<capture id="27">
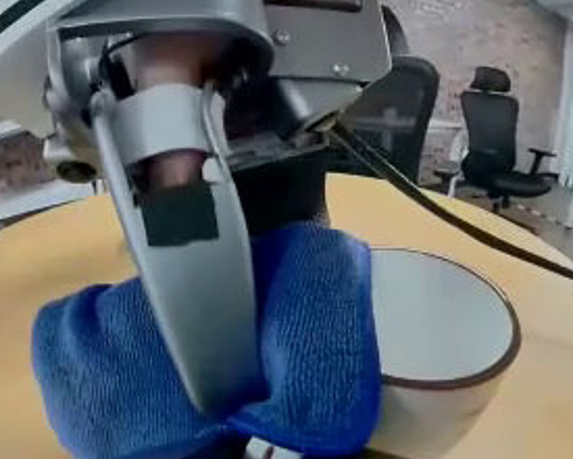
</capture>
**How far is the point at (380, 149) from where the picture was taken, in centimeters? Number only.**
98.5

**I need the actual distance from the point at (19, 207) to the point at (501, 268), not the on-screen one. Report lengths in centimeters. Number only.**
189.0

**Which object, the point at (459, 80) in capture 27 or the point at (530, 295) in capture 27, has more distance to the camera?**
point at (459, 80) in capture 27

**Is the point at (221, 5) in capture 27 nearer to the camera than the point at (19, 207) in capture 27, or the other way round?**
point at (221, 5) in capture 27

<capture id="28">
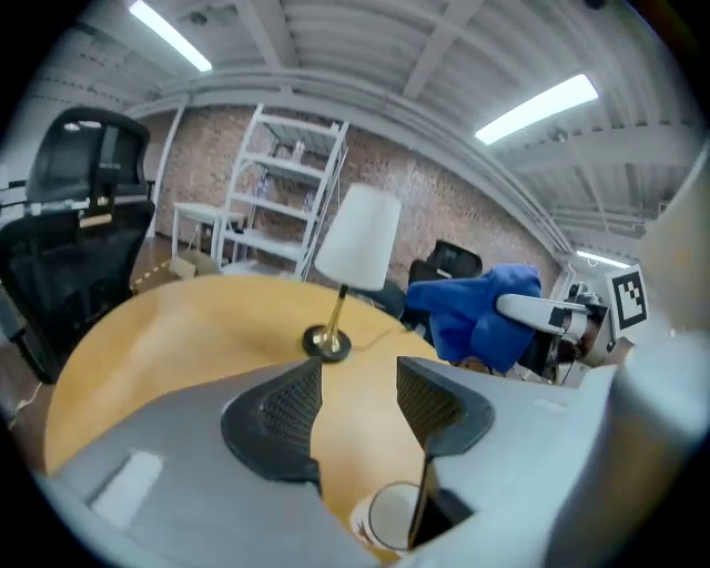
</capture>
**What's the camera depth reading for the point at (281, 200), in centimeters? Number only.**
193.4

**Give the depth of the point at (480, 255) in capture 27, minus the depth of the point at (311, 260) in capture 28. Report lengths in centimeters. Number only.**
-188.4

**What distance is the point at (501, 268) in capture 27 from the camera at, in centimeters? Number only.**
30.5

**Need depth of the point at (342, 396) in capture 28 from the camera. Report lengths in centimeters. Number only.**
30.3

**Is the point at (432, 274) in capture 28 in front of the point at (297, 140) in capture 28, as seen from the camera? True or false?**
true

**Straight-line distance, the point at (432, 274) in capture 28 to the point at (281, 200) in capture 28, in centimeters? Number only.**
200.2

